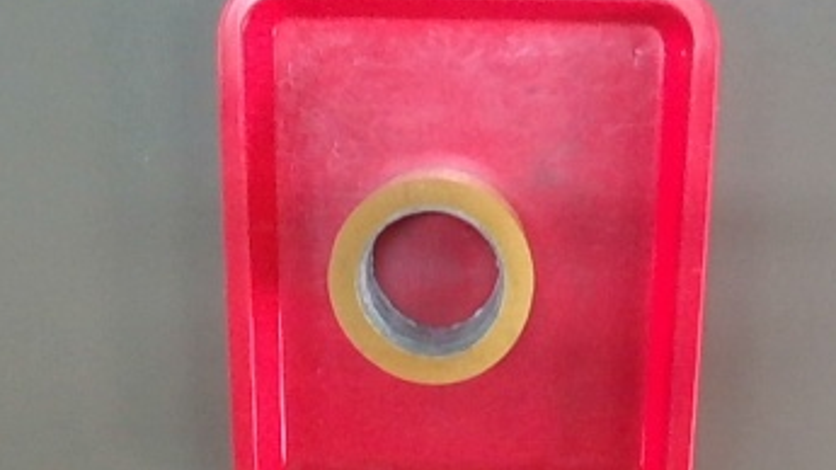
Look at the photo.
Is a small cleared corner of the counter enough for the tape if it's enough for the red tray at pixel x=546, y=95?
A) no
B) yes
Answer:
B
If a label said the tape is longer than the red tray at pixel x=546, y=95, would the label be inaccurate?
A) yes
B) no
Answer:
A
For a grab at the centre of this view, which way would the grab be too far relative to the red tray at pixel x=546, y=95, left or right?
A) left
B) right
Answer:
A
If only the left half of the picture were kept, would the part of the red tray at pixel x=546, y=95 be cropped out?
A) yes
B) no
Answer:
A
